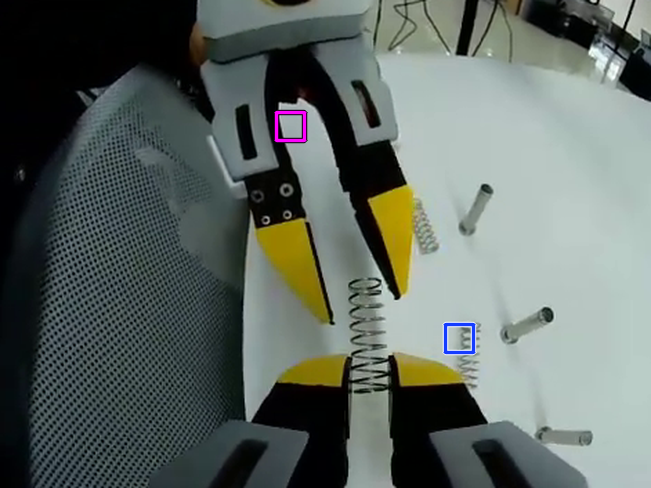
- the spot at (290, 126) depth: 0.355m
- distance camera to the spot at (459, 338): 0.204m
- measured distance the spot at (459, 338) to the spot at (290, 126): 0.310m
